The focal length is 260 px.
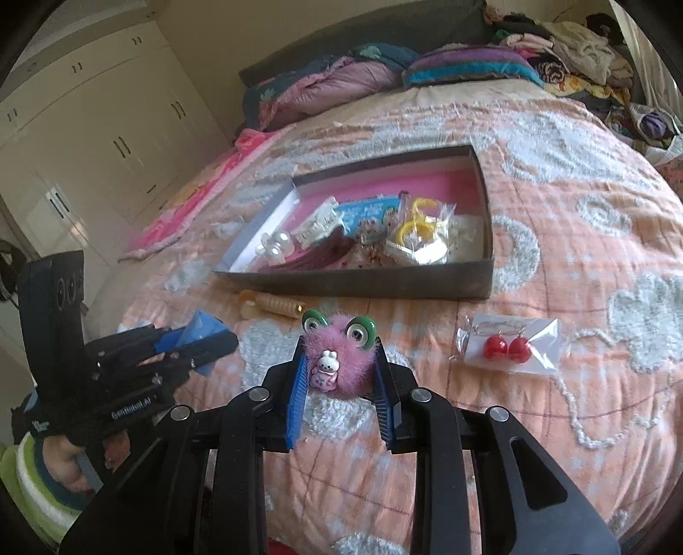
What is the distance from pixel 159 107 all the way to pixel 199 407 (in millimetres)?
2927

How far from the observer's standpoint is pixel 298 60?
1.568 metres

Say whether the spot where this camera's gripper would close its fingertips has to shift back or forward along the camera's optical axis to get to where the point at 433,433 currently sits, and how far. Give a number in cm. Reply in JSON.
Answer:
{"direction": "back", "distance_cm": 7.4}

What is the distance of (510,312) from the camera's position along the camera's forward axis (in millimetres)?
164

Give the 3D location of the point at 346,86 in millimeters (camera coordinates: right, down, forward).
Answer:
(36, -961, 1047)

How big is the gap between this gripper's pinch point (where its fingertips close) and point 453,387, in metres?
0.086

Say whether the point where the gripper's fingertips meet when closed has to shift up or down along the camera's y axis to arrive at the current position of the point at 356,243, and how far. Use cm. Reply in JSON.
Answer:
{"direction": "up", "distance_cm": 7.1}

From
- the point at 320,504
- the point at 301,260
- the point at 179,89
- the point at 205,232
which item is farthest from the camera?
the point at 179,89

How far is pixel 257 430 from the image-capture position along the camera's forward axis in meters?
0.062

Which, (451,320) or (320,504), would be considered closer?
(320,504)

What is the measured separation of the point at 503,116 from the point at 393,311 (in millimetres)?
532

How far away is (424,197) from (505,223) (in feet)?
0.356

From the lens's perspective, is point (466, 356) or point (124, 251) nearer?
point (466, 356)

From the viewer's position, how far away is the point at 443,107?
0.536 m

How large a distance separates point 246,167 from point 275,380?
0.942 meters

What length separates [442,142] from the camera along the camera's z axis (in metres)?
0.399

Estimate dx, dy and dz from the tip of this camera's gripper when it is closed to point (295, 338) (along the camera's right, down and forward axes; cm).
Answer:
(-4.2, 1.8, 10.9)

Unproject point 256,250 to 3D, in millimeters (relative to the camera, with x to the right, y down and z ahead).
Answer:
(-119, -42, 361)

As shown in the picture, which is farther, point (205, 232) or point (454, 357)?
point (205, 232)

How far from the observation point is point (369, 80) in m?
1.011

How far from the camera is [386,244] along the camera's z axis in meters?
0.217

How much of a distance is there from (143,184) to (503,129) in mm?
2592

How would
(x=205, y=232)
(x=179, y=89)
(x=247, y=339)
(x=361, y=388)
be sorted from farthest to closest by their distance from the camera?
(x=179, y=89), (x=205, y=232), (x=247, y=339), (x=361, y=388)

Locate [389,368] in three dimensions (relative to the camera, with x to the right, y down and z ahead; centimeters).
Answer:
(1.8, 3.2, 9.0)

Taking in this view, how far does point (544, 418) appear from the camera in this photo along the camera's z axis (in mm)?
108

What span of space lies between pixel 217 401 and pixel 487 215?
0.999 ft

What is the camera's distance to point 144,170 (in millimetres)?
1756
